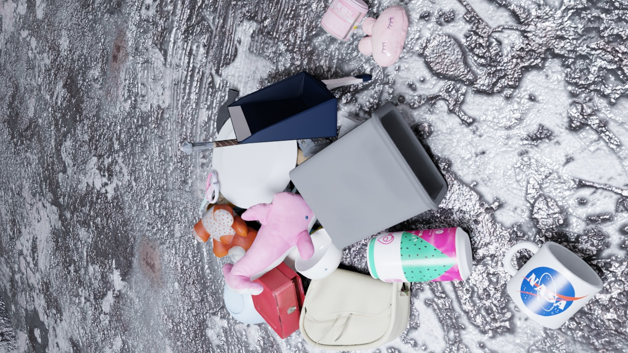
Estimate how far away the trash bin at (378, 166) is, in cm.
82.4
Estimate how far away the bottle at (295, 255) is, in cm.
98.6
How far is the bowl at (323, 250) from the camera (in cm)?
90.2
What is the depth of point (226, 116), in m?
1.031
